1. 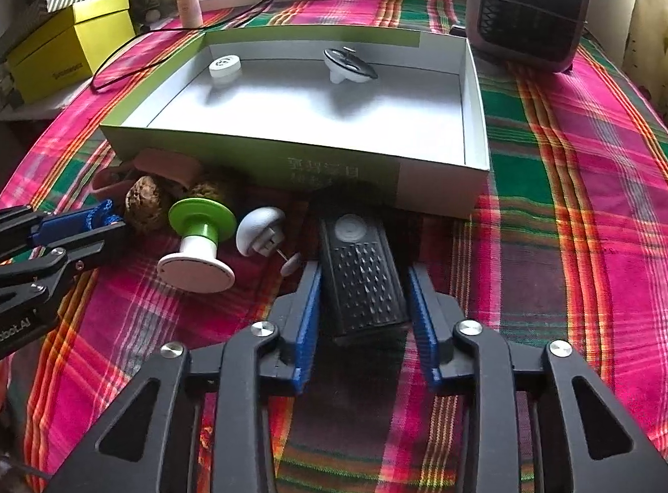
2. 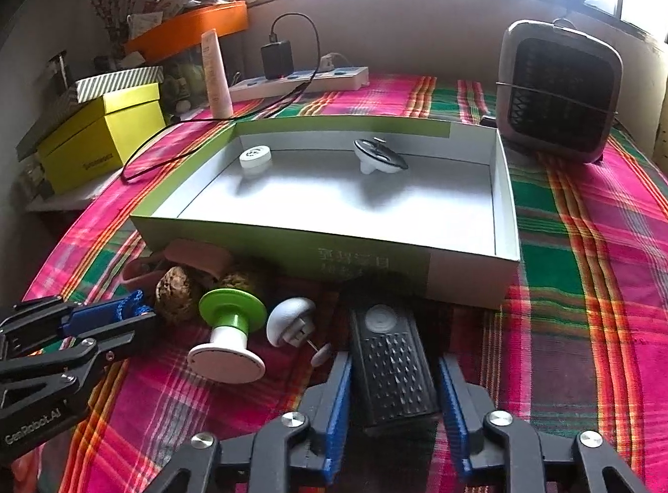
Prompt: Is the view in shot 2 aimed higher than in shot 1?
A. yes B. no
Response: A. yes

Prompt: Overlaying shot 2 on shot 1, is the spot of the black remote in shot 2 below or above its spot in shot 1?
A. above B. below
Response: B. below

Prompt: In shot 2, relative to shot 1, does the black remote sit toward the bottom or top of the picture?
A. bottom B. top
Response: A. bottom

